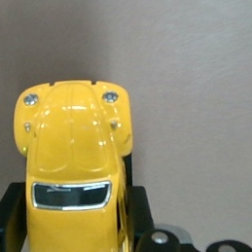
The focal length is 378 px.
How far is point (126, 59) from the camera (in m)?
0.20
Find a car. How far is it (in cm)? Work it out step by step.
Position in the image: (73, 151)
Endpoints: (25, 194), (127, 193)
Size in pixels = sqrt((127 - 25)^2 + (194 - 193)^2) = 102 px
Real size: about 3.9 cm
Depth = focal length * real size / size in pixels = 378 * 3.9 / 102 = 14.5 cm
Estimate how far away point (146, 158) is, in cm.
20.4
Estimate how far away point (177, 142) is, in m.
0.20
